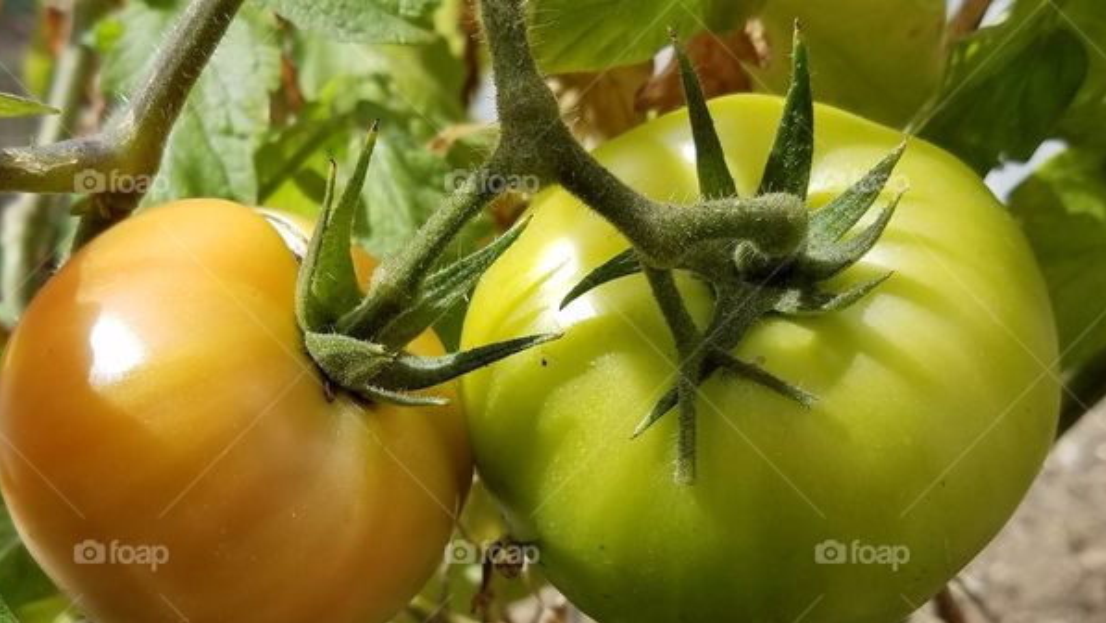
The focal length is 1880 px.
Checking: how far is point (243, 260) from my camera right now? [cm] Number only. 25.3
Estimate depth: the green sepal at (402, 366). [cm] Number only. 24.6
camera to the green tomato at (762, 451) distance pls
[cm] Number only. 24.0
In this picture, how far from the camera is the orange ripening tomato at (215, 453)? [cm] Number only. 24.2
